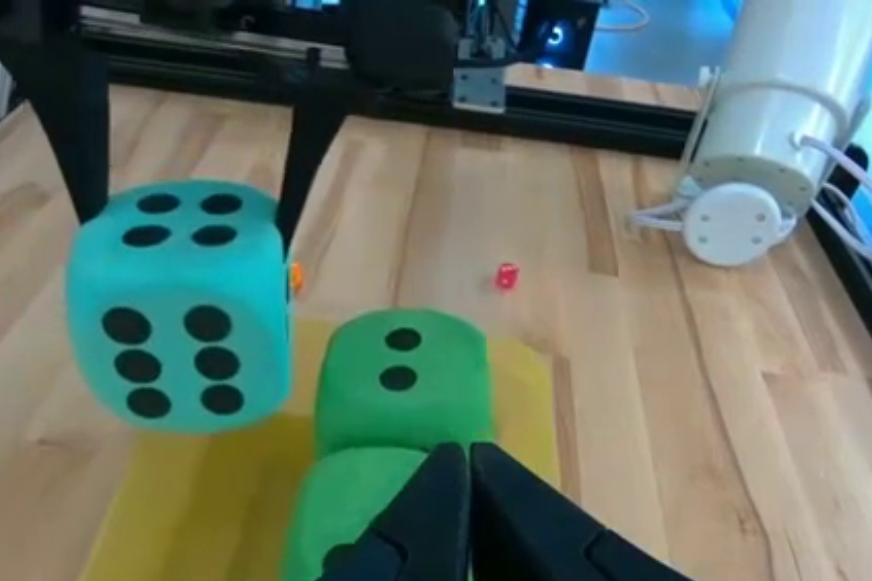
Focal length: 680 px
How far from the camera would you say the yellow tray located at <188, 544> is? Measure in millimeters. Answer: about 328 millimeters
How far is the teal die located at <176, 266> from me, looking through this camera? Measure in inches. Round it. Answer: about 9 inches
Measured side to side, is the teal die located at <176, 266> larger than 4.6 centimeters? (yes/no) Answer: yes
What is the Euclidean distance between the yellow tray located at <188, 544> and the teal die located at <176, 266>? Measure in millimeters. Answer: about 154 millimeters
